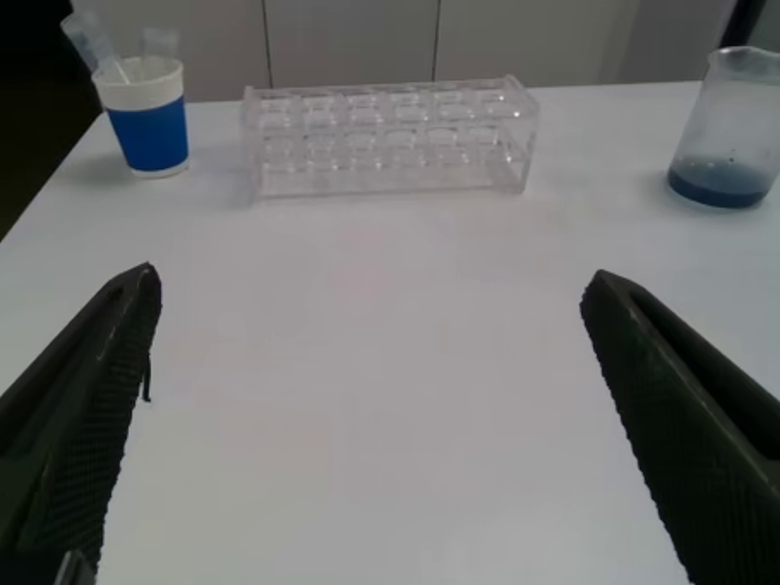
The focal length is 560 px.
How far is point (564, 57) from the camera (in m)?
1.10
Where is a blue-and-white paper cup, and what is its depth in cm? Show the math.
Pixel: (144, 102)
Edge pixels: (136, 57), (145, 177)
Apparent size = sqrt((145 - 136)**2 + (177 - 57)**2) = 120 px
Physical size ~ 10.7 cm
Distance from the camera = focal length * physical size / apparent size = 560 * 10.7 / 120 = 49.9 cm
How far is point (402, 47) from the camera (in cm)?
128.5
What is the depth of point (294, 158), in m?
0.46
